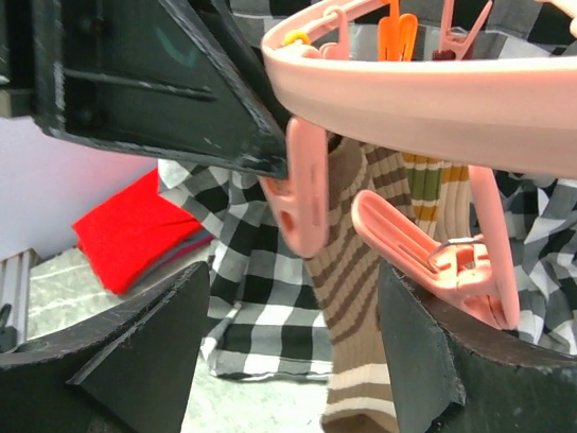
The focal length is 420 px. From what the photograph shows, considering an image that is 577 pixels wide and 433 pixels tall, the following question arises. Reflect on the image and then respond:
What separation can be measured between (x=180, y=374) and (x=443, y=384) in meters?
0.07

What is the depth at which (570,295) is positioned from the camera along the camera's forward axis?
1.479 feet

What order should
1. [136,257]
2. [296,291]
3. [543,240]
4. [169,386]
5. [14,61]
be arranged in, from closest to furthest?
1. [169,386]
2. [14,61]
3. [543,240]
4. [296,291]
5. [136,257]

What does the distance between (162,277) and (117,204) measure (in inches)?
7.03

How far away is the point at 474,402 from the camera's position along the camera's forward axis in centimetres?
6.1

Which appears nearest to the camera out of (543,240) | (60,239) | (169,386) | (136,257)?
(169,386)

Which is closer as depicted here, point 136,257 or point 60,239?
point 136,257

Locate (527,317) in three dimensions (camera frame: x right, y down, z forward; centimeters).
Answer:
(25.5, 10.8, 42.9)

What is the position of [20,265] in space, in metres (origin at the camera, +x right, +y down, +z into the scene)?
(-0.479, 0.088, 0.759)

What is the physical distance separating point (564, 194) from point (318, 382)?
0.33 meters

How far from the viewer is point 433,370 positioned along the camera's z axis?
0.08 meters

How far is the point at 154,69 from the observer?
0.15 metres

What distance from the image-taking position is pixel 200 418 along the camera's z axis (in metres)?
0.47

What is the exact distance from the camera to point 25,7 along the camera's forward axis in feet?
0.45

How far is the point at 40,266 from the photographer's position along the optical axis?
2.452 ft

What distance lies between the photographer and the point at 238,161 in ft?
0.49

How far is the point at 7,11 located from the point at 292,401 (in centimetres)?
42.9

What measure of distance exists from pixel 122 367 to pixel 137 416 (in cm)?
1.5

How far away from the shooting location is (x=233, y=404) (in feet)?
1.54

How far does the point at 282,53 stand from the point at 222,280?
1.441ft

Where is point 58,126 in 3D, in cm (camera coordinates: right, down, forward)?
(-7.8, -3.1, 14.5)

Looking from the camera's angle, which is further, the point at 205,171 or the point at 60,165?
the point at 60,165

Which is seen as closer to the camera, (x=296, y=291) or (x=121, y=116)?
(x=121, y=116)
